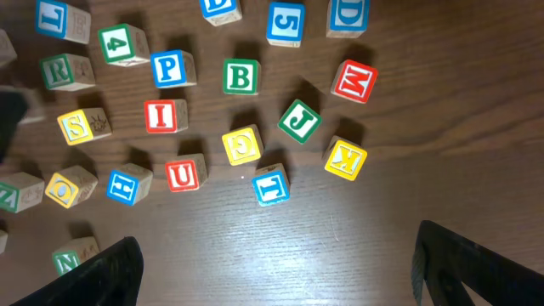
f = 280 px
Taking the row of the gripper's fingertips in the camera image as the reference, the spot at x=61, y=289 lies below it.
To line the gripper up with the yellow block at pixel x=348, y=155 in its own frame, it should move 7.1 cm to the right and 3.6 cm down.
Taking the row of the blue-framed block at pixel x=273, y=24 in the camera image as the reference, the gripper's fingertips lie below it.
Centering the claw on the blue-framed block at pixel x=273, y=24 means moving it 0.2 cm to the right and 7.3 cm up.
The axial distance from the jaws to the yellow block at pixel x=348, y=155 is 15.5 cm.
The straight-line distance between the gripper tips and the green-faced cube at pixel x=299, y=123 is 16.8 cm.
